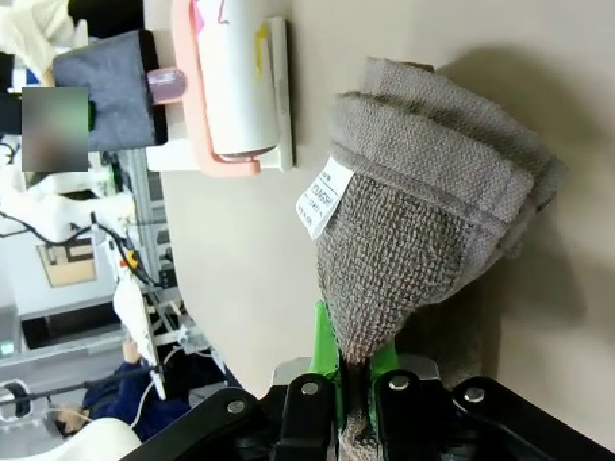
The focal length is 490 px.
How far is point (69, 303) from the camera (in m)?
4.685
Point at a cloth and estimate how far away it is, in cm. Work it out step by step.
Location: (453, 179)
Edge pixels: (333, 327), (477, 96)
Size in the image = sqrt((477 - 333)^2 + (327 - 96)^2) = 272 px
Physical size ≈ 7.1 cm
Depth = focal length * physical size / size in the image = 490 * 7.1 / 272 = 12.8 cm
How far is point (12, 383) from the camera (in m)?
1.738
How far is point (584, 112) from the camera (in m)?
0.157
